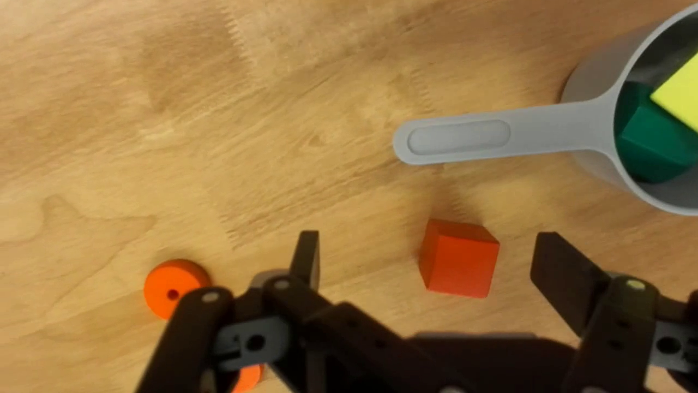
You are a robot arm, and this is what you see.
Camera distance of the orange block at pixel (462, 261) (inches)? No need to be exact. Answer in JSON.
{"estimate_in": 8}
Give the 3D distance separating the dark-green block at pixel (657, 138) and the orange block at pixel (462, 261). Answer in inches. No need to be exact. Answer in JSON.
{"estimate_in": 4}
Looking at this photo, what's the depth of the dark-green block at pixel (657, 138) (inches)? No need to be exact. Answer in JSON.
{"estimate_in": 7}
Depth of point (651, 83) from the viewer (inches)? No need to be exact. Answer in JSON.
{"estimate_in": 8}
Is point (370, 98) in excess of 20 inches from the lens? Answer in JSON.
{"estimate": false}
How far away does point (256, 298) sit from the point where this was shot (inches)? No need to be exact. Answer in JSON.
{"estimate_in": 5}
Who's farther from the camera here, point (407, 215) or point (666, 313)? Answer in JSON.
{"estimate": "point (407, 215)"}
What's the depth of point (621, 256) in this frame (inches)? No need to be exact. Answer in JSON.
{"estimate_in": 9}
